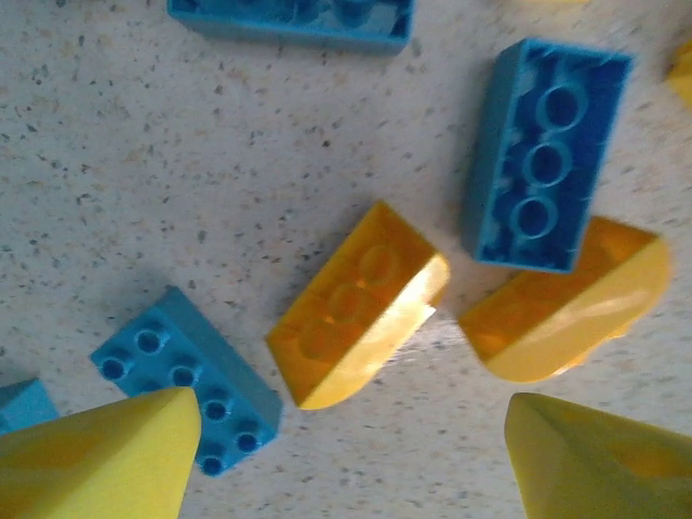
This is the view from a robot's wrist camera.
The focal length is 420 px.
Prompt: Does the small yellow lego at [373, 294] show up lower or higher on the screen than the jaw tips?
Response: In the picture, the small yellow lego at [373, 294] appears higher than the jaw tips.

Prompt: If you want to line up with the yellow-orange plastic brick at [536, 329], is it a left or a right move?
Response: With respect to the fingers, the yellow-orange plastic brick at [536, 329] is located on the right.

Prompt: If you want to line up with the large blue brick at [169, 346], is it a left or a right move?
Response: With respect to the fingers, the large blue brick at [169, 346] is located on the left.

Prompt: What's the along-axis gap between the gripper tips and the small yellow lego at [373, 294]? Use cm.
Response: Along the tool axis, the small yellow lego at [373, 294] sits beyond the tool tip by 4.0 centimeters.

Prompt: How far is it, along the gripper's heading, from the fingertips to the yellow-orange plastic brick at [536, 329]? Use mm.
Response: Counting only the direction the gripper points, the yellow-orange plastic brick at [536, 329] is ahead of the jaw tips by 36 millimeters.

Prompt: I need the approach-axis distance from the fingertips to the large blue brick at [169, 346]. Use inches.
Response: Projected onto the approach axis, the distance from the fingertips to the large blue brick at [169, 346] comes to 1.6 inches.

